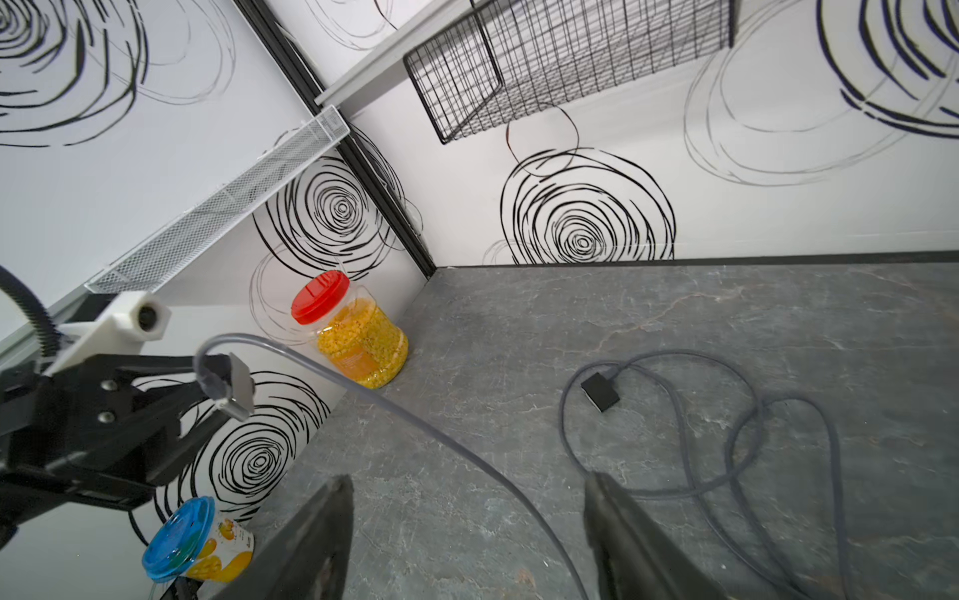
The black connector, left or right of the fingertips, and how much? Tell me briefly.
Maybe 6.2 in right.
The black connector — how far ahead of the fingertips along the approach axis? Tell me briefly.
10.6 in from the fingertips.
